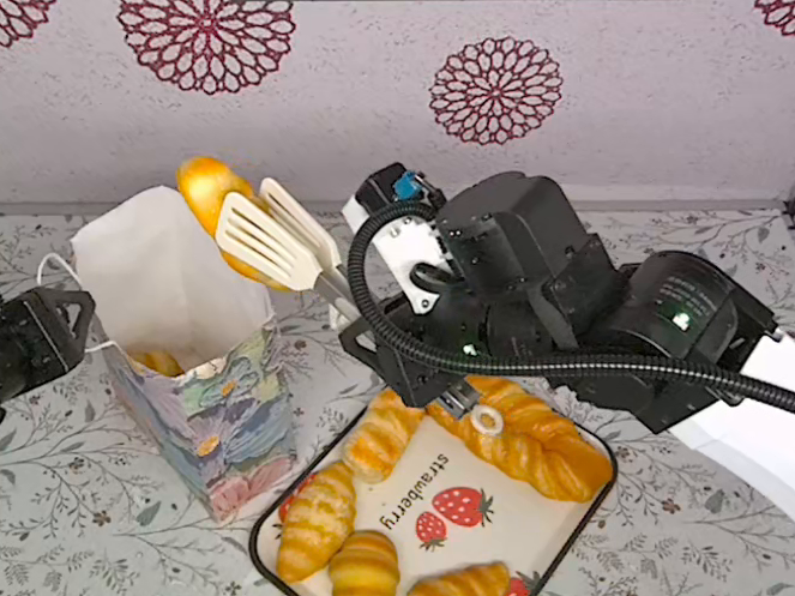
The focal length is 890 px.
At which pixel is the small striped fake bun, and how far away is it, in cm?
(363, 570), 87.0 cm
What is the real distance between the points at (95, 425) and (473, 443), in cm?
43.1
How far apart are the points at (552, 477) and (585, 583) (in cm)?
10.9
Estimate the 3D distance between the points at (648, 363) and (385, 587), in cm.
51.2
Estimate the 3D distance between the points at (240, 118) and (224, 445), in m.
0.495
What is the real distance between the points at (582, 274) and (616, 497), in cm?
56.5
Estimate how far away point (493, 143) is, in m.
1.216
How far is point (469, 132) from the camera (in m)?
1.206
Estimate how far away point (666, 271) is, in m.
0.458
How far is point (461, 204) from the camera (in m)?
0.487
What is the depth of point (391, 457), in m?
0.958
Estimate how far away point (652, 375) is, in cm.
43.3
